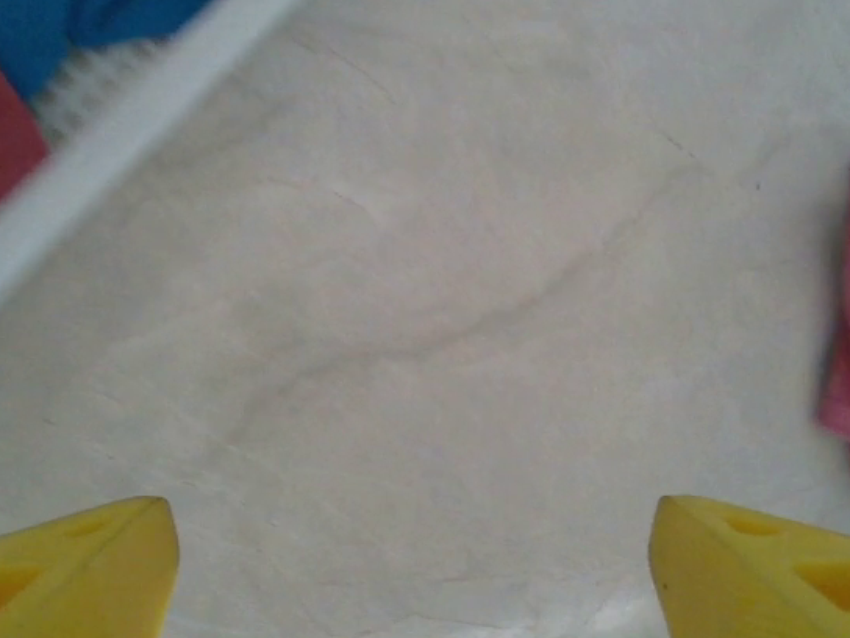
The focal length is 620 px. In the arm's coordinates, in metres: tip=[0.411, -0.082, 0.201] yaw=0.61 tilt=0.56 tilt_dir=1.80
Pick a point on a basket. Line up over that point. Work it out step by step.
Basket: at (136, 122)
Spot straight below the gripper: (315, 404)
Error right in the image ≈ -0.055 m
Error up in the image ≈ 0.084 m
Image right, in the arm's axes = (cos(yaw), sin(yaw)) = (cos(0.61), sin(0.61)) = (0.820, 0.573)
Image up, in the arm's axes = (-sin(yaw), cos(yaw)) = (-0.573, 0.820)
Move = error right × image right + error up × image up = -0.055 × (0.820, 0.573) + 0.084 × (-0.573, 0.820) = (-0.093, 0.037) m
New position = tip + move = (0.411, -0.082) + (-0.093, 0.037) = (0.318, -0.045) m
Length of the move = √((-0.093)² + 0.037²) = 0.100 m
Lined up before the move (within 0.02 m)? 0.100 ≥ 0.02, so no
